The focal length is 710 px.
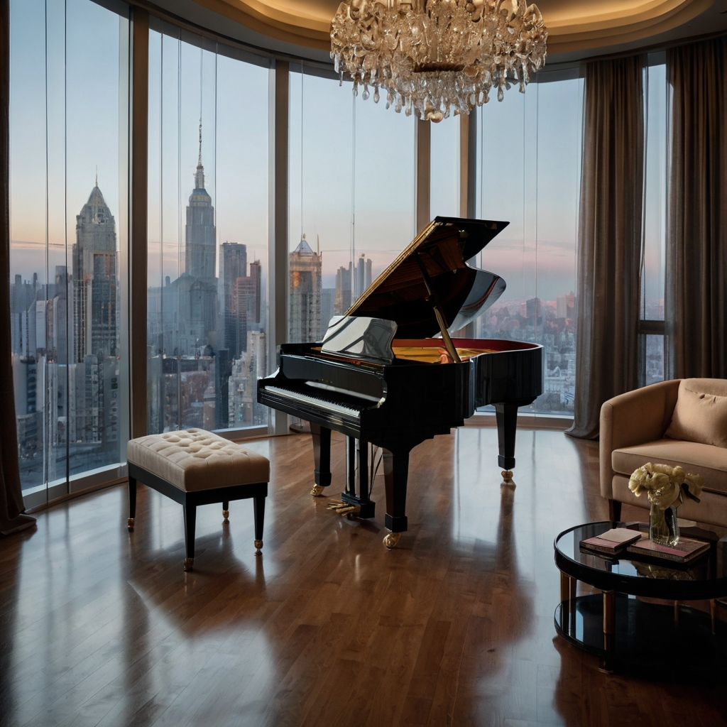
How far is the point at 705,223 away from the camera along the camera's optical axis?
6266 mm

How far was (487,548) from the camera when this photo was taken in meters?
3.77

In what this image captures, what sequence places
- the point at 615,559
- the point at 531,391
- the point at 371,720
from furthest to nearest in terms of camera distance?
the point at 531,391 > the point at 615,559 > the point at 371,720

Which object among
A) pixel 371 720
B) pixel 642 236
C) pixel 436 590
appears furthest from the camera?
pixel 642 236

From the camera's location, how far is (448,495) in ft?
15.6

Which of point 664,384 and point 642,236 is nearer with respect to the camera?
point 664,384

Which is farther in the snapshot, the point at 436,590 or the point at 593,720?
the point at 436,590

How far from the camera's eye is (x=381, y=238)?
710 cm

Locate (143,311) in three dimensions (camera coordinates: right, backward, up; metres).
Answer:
(-1.68, -5.43, 0.40)

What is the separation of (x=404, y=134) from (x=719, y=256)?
125 inches

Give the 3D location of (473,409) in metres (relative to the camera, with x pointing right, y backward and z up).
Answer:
(0.62, -4.00, -0.26)

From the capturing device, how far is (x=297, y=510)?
4395 mm

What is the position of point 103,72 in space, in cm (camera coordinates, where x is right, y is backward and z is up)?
(-184, -501, 206)

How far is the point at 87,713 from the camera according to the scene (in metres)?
2.20

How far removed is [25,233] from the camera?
14.3ft

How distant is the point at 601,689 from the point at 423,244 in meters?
2.29

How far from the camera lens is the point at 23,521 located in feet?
13.3

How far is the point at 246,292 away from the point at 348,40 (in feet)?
8.96

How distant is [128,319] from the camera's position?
17.5ft

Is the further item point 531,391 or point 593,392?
point 593,392

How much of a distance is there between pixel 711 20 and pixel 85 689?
6.41m

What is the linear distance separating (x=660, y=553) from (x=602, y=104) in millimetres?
5224

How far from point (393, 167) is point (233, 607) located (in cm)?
515
